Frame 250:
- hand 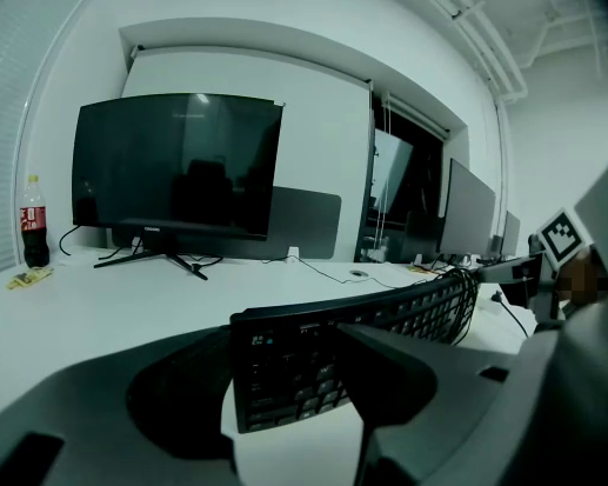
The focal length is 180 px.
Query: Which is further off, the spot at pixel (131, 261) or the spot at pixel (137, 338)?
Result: the spot at pixel (131, 261)
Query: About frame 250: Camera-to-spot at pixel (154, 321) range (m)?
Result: 0.209 m
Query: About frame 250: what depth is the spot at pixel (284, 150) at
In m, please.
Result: 0.732 m
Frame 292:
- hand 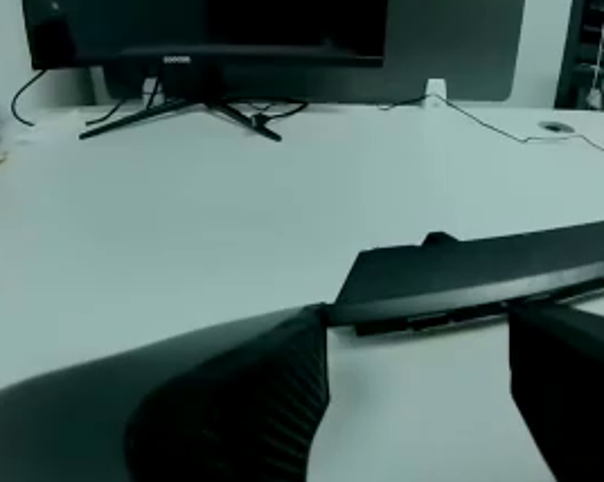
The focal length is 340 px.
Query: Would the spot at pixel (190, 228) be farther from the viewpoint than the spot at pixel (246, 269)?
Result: yes
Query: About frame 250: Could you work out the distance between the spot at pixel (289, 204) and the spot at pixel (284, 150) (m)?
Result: 0.330 m
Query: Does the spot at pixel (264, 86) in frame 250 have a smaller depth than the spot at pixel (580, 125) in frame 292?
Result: no
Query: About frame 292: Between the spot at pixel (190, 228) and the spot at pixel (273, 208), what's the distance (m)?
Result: 0.078 m
